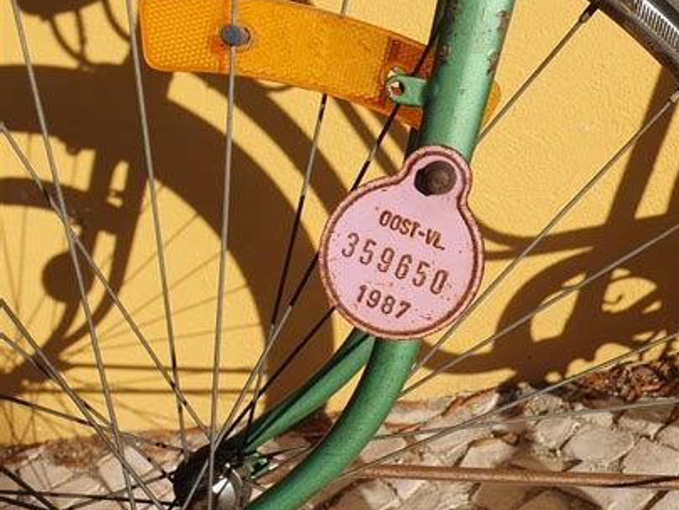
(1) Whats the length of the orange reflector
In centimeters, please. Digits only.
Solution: 15.5
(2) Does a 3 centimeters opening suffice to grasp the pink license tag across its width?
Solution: No
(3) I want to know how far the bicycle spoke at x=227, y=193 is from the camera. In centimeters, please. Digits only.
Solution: 74.1
